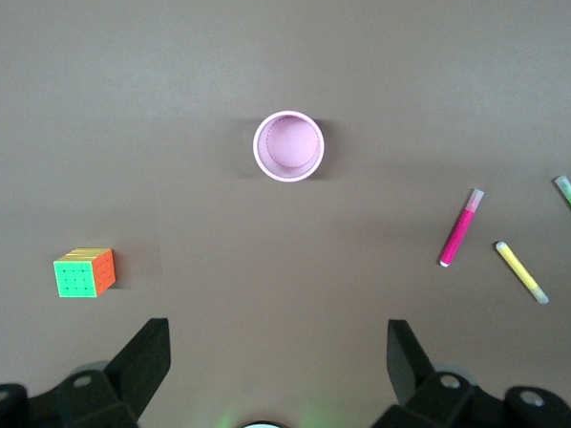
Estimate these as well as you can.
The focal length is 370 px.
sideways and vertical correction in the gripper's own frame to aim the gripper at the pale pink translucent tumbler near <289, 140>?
left: 0.008 meters, up: 0.120 meters
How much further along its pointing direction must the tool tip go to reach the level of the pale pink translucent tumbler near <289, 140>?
about 0.406 meters
